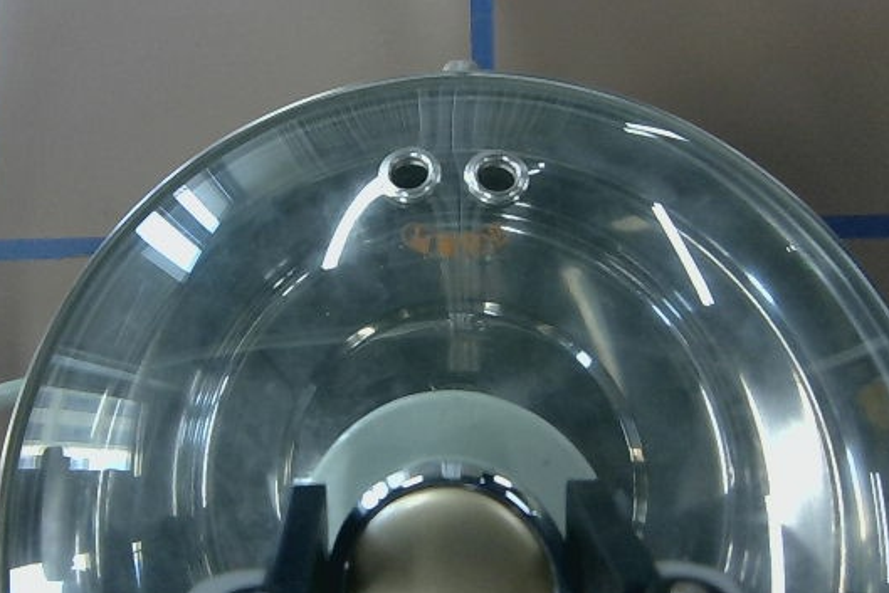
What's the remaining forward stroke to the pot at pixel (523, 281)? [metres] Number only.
0.077

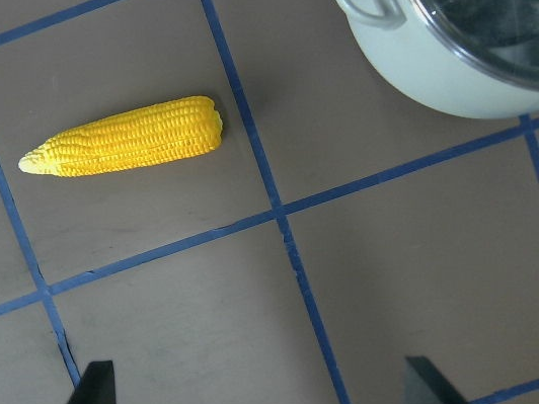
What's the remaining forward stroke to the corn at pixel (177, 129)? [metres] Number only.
0.245

